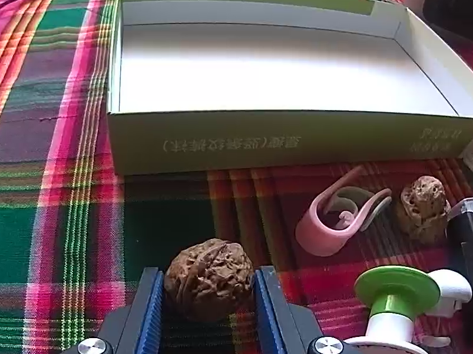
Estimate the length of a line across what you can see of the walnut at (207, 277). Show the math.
Physical span: about 2.6 cm
Edges: (195, 245), (224, 318)
Span in pixels = sqrt((224 - 195)^2 + (318 - 245)^2) = 79 px
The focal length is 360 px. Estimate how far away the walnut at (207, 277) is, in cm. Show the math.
Distance from the camera = focal length * physical span / span in pixels = 360 * 2.6 / 79 = 11.8 cm
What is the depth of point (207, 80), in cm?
20.7
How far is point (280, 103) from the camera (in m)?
0.200
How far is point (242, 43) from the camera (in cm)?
23.8
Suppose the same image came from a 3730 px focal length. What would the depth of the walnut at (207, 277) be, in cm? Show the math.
Distance from the camera = focal length * physical span / span in pixels = 3730 * 2.6 / 79 = 122.8 cm
